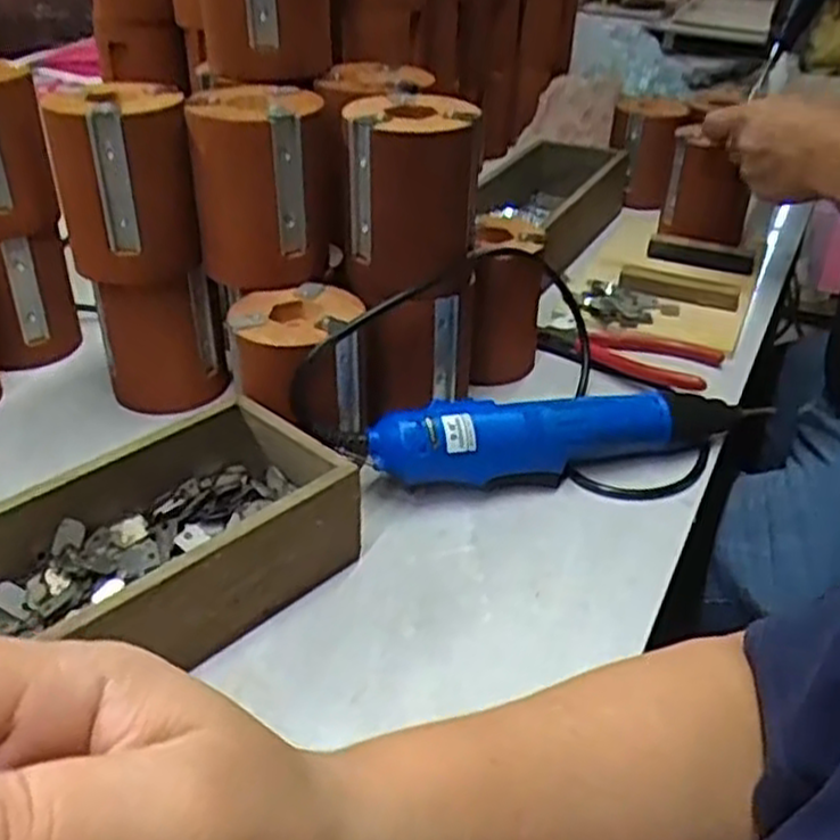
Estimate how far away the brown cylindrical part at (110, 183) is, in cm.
52.6
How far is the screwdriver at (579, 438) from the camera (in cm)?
53.4
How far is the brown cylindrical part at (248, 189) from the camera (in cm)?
52.4
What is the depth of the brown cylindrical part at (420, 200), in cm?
51.8
